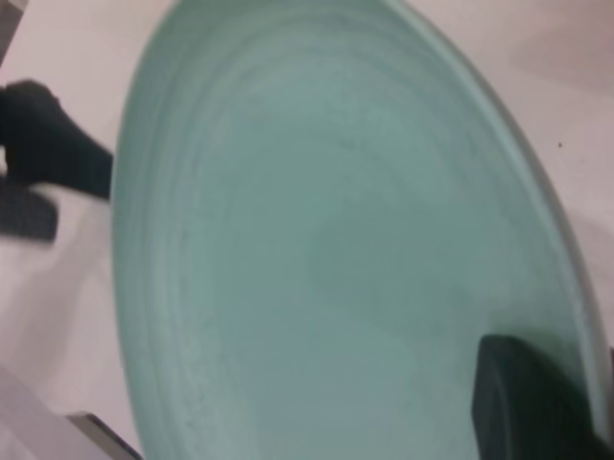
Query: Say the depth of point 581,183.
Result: around 31.6 centimeters
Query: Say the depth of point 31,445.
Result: around 53.4 centimeters
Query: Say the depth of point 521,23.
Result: around 36.2 centimeters
